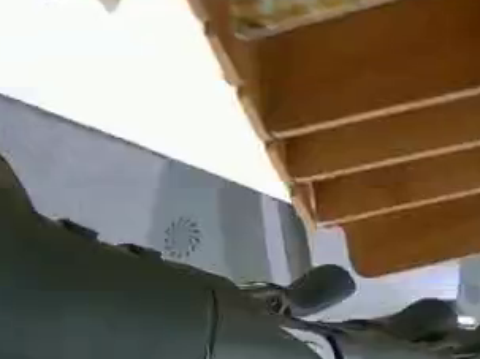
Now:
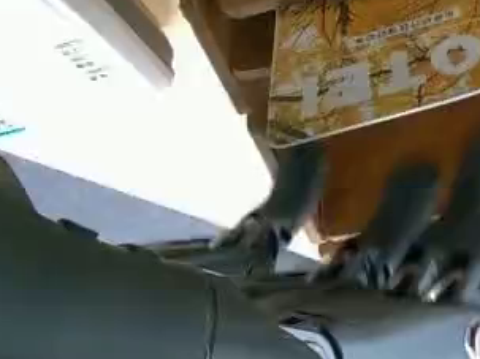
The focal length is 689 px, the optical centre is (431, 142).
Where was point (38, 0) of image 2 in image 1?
out of view
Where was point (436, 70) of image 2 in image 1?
out of view
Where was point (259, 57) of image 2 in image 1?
out of view
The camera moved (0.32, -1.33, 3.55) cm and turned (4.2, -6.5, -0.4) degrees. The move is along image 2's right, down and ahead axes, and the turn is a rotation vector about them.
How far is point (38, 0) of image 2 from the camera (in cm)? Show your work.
In image 1: out of view, so can't triangulate
Depth ≈ 19.1 cm
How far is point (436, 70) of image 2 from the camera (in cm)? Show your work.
In image 1: out of view, so can't triangulate
Depth ≈ 12.4 cm
